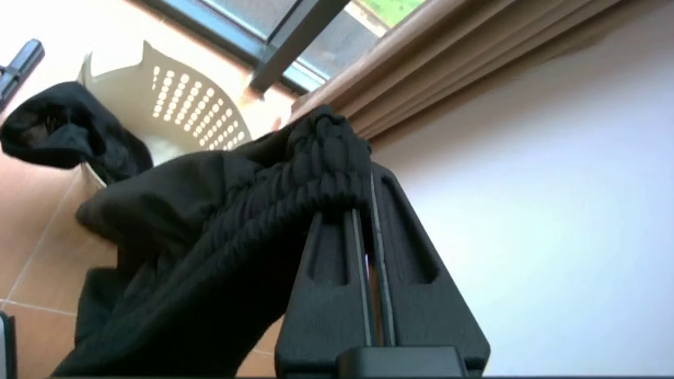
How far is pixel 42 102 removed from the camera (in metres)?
0.66

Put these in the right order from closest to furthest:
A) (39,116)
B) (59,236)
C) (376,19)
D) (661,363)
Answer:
(661,363), (39,116), (59,236), (376,19)

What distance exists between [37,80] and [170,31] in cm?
39.5

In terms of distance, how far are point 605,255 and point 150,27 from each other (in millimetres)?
1292

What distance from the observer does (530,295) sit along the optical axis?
68.9cm

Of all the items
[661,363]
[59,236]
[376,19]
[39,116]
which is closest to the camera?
[661,363]

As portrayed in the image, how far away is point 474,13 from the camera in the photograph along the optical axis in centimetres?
77.9

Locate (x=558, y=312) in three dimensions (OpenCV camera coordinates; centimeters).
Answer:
(39.7, 22.1, 64.0)

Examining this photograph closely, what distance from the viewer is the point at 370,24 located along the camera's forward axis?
1148 millimetres

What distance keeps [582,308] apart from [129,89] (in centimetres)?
107.3

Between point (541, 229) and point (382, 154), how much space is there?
0.62 meters

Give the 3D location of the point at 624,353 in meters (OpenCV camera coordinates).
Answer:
(0.444, 0.253, 0.554)

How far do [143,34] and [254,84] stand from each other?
0.36 m

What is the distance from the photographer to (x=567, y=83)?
79.0 cm

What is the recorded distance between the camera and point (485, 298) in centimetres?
75.9

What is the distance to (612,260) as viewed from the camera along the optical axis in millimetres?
605

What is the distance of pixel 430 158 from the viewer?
41.47 inches

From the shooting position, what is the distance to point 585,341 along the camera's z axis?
594 mm

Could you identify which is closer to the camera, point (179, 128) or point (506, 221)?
point (506, 221)

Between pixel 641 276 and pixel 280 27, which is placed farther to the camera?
pixel 280 27

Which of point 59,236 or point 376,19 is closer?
point 59,236

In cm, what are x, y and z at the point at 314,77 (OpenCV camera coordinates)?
(-8.4, -42.4, 134.6)

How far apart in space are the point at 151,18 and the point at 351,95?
668 millimetres
